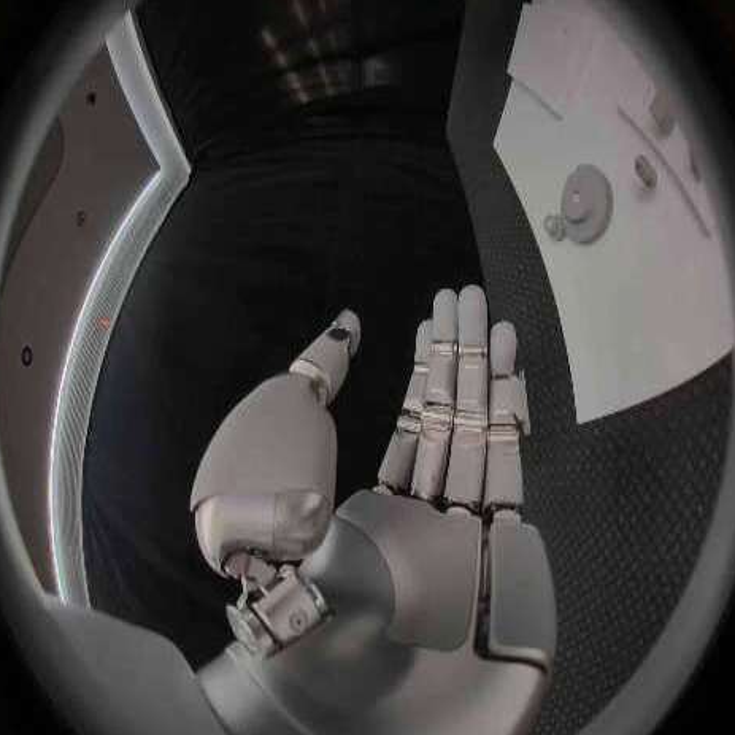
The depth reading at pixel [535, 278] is 20.6 centimeters.
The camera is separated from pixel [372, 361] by 70.2 centimeters.
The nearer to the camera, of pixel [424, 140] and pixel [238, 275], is pixel [238, 275].
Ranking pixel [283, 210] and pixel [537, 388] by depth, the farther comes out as pixel [283, 210].
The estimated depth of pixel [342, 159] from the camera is 100.3 centimeters.
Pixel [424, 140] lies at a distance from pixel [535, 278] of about 135.0 centimeters.
